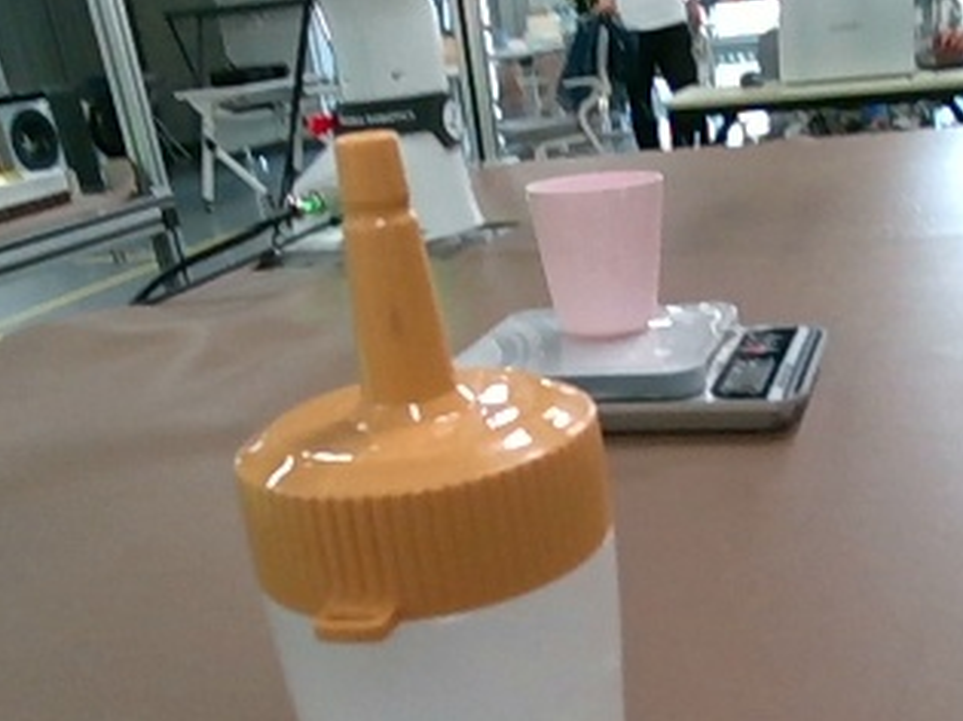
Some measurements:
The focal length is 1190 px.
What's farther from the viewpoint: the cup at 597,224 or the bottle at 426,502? The cup
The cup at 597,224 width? 6.4cm
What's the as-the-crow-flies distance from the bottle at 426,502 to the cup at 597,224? 50.8cm
